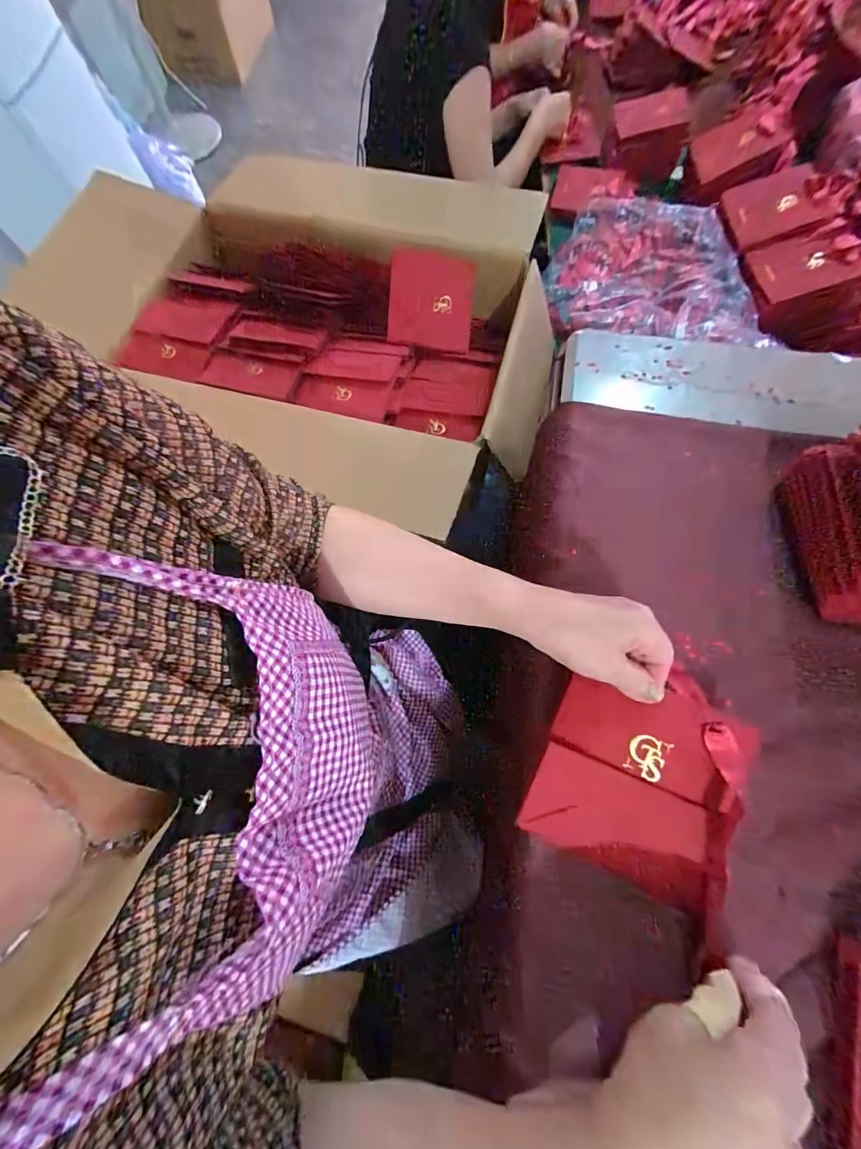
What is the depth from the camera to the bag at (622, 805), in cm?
32.2
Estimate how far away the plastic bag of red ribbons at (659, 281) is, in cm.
78.5
